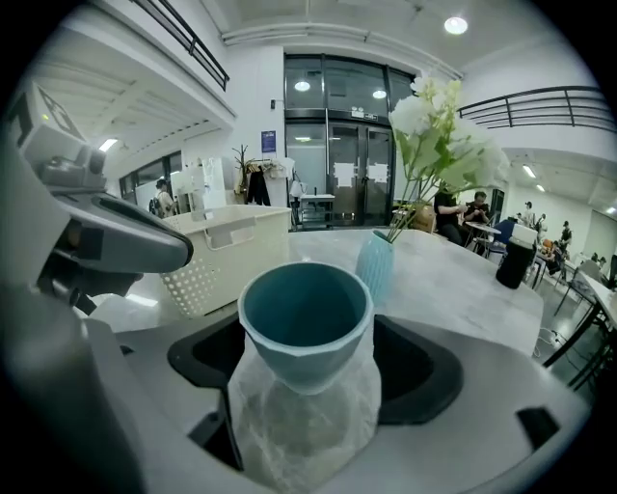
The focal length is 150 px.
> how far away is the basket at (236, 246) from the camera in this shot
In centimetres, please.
Approximately 20.4 centimetres.
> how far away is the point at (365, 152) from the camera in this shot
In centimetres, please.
Approximately 287.3 centimetres.
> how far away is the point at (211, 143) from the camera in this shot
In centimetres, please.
Approximately 240.2 centimetres.
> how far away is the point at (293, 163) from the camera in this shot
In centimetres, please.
Approximately 256.2 centimetres.
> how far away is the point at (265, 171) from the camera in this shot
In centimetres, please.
Approximately 260.2 centimetres.
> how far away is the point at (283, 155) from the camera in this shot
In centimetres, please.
Approximately 264.1 centimetres.
